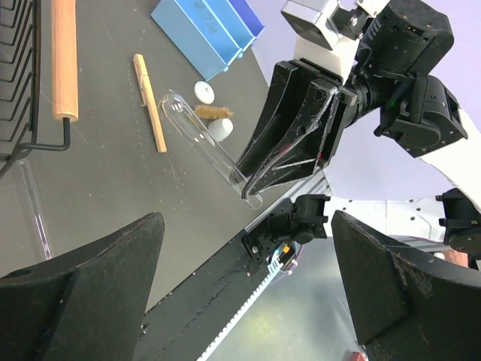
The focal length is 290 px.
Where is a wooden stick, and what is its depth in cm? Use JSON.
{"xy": [140, 69], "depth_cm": 51.0}
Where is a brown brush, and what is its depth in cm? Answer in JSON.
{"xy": [206, 112], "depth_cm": 59.7}
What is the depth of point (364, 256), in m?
0.107
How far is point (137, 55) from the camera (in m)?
0.512
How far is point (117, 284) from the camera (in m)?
0.099
